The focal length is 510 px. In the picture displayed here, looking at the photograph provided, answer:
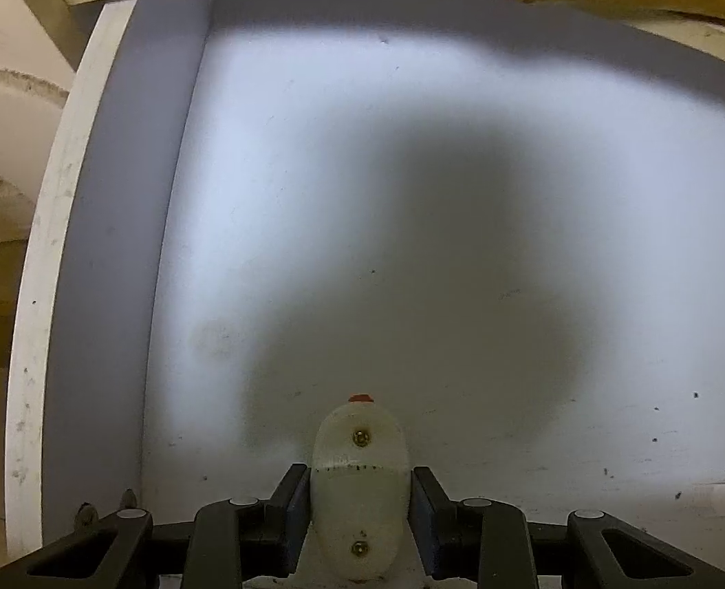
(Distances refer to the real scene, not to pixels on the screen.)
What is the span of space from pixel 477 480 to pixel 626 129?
168mm

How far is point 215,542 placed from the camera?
3.13 inches

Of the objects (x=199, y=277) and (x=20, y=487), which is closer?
(x=20, y=487)

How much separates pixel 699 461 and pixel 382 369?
0.140 m

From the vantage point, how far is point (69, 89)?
14.5 cm

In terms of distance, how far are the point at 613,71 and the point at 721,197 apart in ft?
0.260

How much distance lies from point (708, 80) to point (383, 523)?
0.274m

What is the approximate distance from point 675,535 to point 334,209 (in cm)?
19.1

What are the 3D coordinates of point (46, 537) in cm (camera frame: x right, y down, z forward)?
(-8.1, 5.8, 10.0)

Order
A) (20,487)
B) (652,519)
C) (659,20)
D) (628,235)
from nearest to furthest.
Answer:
(20,487)
(659,20)
(652,519)
(628,235)

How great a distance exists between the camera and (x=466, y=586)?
159 mm

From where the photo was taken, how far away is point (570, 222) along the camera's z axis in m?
0.192

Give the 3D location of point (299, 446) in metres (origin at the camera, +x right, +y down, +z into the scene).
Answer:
(-0.022, 0.052, 0.170)

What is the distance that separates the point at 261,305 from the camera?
0.594 feet

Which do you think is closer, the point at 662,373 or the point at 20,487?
the point at 20,487

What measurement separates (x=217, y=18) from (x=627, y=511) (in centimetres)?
27.8

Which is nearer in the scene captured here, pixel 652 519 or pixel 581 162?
pixel 652 519

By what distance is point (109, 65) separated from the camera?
5.01 inches

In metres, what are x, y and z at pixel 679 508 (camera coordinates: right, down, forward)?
(0.131, 0.083, 0.166)

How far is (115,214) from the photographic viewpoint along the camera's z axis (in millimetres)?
144

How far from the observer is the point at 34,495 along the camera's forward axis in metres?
0.100

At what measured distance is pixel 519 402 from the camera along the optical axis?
17.6 cm

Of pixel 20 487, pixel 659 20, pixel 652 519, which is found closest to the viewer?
pixel 20 487
